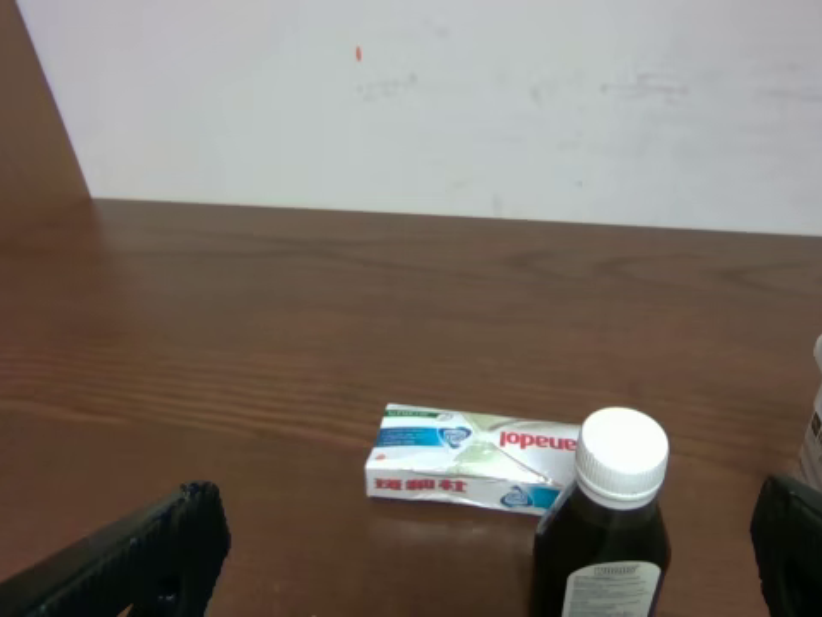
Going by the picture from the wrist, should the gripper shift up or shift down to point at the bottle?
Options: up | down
down
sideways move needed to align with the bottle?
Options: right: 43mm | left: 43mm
right: 43mm
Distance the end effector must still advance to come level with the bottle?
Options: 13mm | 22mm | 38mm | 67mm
67mm
